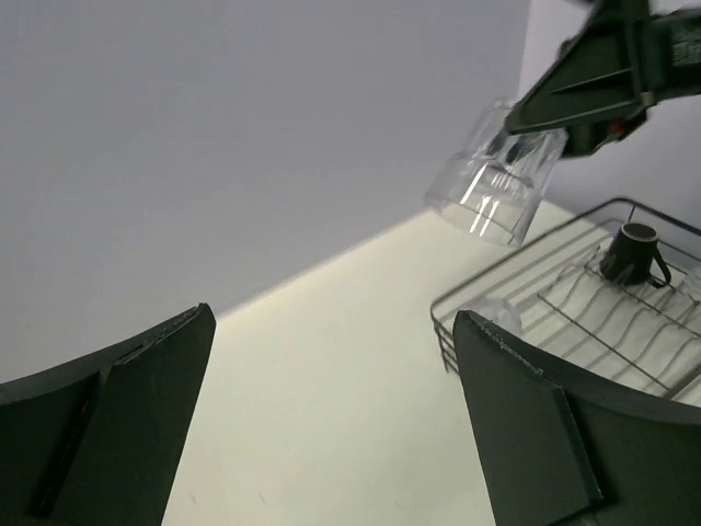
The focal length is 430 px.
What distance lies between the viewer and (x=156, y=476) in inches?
4.26

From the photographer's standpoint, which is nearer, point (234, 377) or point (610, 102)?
point (610, 102)

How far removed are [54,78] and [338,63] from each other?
35.8 cm

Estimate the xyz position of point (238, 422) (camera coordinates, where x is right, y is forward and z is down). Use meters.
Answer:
(-0.153, 0.591, 0.217)

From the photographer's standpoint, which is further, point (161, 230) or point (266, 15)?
point (161, 230)

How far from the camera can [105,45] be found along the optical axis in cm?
46.2

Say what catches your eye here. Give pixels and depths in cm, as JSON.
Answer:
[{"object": "dark mug", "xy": [633, 252], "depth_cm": 62.4}]

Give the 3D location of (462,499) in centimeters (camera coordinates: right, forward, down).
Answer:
(13.0, 48.6, 26.7)

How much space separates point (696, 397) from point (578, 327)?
15.7cm

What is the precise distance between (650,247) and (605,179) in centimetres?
22.7

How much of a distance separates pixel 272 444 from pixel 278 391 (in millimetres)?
78

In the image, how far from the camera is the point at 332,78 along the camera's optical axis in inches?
24.74

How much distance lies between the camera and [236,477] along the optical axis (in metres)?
0.54

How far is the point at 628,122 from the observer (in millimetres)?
313

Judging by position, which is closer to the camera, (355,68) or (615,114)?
(615,114)

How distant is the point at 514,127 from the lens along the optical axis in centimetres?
30.0

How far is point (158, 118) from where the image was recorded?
1.733 ft

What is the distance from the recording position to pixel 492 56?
777 millimetres
